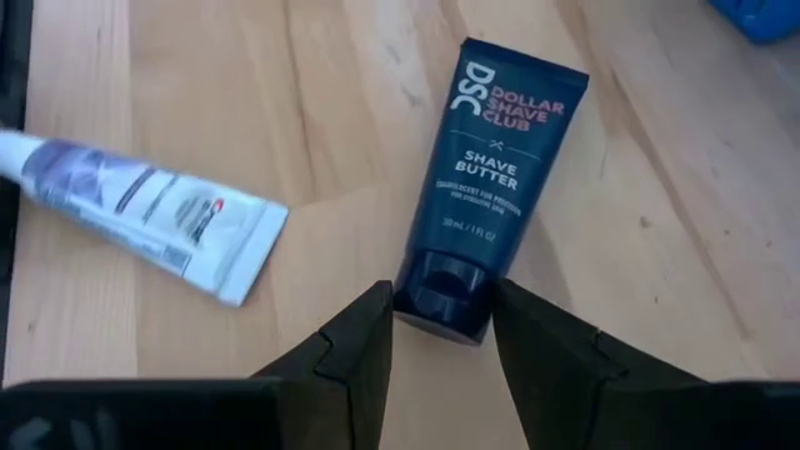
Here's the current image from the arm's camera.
[request] With image x growing to the right, if the target is the white tube at x=151, y=213 and the gripper is at the dark blue tube at x=494, y=176, is the error (target x minus gripper x) positive or negative?
[reply] Negative.
[request] Judged from the camera's view, is the sentence 'the white tube at x=151, y=213 is not on the gripper's right' false or true?
[reply] True.
